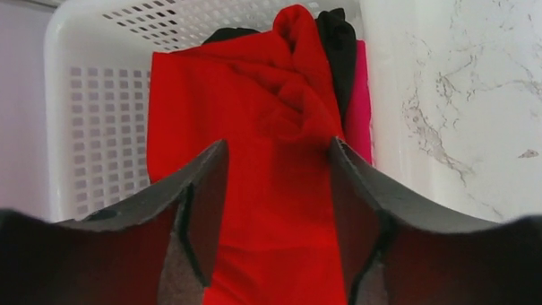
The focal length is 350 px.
**I'm aiming for the basket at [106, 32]: left or right from here?**
left

**After going 7 cm forward, am I still short of the basket? (Y/N)**
Y

